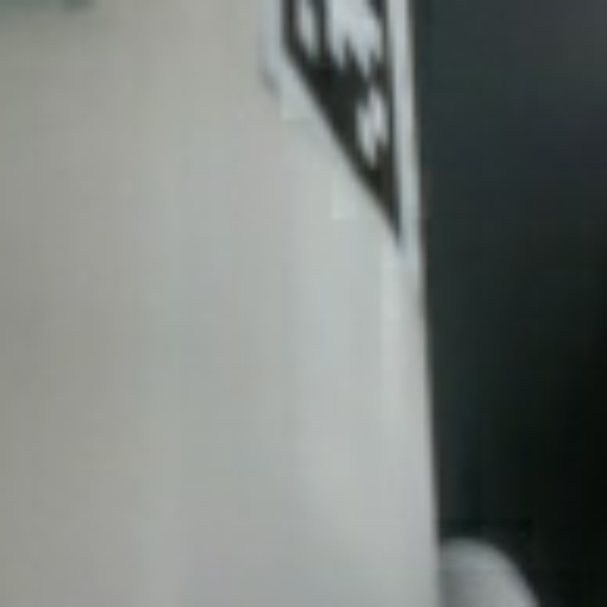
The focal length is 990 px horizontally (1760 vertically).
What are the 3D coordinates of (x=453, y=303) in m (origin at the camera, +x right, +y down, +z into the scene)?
(0.071, 0.000, 0.465)

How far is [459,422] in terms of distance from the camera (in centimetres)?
49.6

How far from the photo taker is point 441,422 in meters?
0.493

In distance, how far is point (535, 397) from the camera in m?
0.502

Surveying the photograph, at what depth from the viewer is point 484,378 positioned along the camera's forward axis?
488mm

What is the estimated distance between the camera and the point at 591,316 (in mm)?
486

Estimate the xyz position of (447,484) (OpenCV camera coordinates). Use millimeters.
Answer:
(75, 53, 512)

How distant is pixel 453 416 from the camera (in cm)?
49.4

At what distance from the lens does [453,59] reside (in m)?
0.409

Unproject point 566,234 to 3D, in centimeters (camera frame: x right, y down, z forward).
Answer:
(12.4, -1.8, 46.1)

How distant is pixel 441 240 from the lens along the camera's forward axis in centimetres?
44.7

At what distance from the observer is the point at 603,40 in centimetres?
42.1
